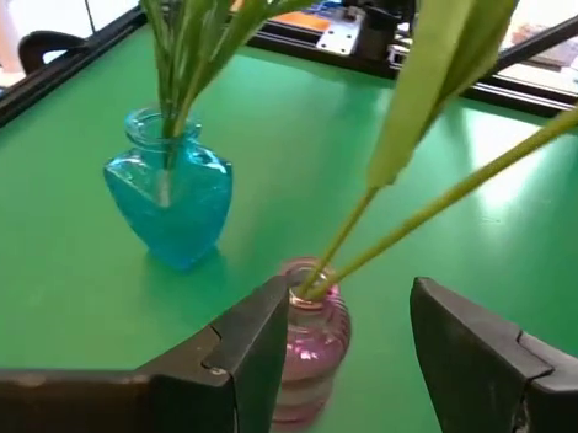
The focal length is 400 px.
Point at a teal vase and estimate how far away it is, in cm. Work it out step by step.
Pixel: (169, 177)
Edge pixels: (126, 219), (209, 150)
Size in the image = sqrt((209 - 126)**2 + (219 - 150)**2) = 108 px
Actual size ~ 7.9 cm
Distance from the camera = focal length * actual size / size in the image = 400 * 7.9 / 108 = 29.3 cm
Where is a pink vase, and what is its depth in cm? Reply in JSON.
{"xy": [319, 319], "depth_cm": 18.1}
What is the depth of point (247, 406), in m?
0.066
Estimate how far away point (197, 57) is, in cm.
21.7
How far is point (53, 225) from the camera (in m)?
0.344
